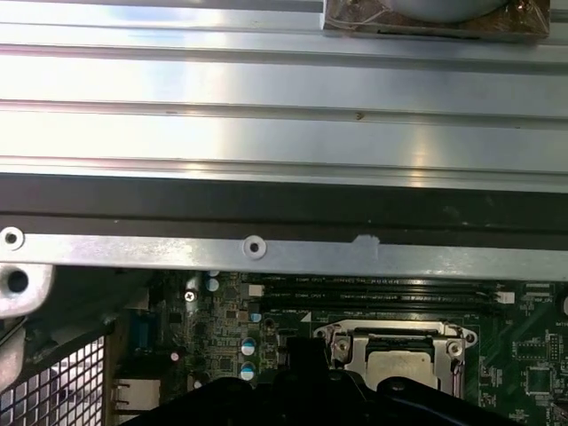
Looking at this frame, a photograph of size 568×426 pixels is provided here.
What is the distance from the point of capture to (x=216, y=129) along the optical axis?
250mm

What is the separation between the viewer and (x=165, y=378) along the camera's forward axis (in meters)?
0.198

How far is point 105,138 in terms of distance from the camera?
0.247m

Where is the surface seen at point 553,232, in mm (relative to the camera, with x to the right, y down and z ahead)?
(57, 3, 73)

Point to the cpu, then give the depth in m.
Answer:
[399, 366], 0.211 m

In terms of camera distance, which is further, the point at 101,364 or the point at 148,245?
the point at 101,364

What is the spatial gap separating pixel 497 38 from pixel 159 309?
297 millimetres

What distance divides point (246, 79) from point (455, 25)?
0.151m

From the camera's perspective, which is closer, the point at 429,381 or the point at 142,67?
the point at 429,381

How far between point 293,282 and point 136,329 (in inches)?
3.85

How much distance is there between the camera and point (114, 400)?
0.187 meters

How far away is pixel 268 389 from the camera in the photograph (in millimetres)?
107

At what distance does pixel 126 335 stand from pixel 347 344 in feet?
0.429

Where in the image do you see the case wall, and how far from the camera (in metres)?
[267,253], 0.072 metres

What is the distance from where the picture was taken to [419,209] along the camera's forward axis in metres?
0.072

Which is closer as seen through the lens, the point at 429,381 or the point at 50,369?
the point at 50,369

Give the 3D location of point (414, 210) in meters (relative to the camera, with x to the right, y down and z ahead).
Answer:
(0.027, -0.001, 0.072)

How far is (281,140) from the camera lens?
0.251 meters

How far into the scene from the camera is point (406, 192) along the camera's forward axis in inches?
2.84
